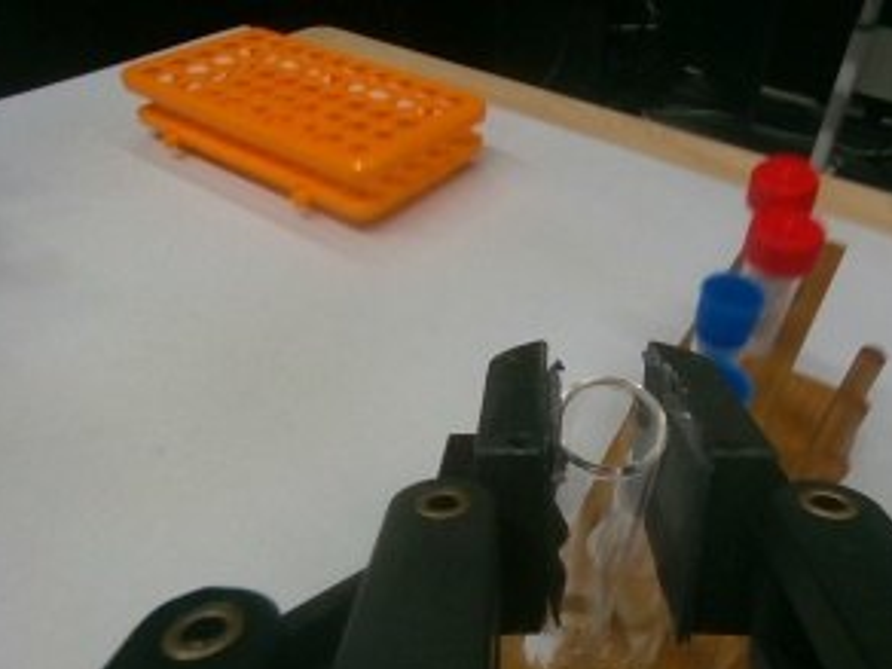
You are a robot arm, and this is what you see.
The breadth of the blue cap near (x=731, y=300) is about 1.5 cm.
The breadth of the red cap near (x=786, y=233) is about 2.0 cm.
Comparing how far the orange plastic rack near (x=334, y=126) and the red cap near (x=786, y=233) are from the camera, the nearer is the red cap.
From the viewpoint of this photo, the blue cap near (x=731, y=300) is 17.4 cm away.
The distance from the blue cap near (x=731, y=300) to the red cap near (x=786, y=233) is 2.6 cm.
